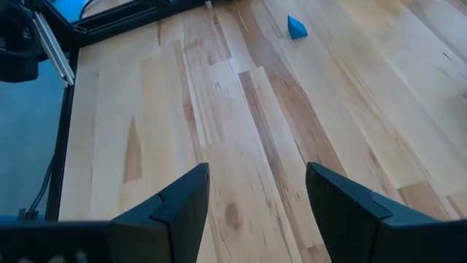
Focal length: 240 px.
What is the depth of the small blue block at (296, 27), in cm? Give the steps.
Actual span ≈ 3.5 cm
Edge pixels: (293, 18), (300, 37)
Span in pixels = √((300 − 293)² + (37 − 18)²) = 20 px
Depth = focal length × actual span / span in pixels = 240 × 3.5 / 20 = 42.0 cm
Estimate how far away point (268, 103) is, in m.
0.369
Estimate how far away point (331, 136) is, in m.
0.325
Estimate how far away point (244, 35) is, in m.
0.448
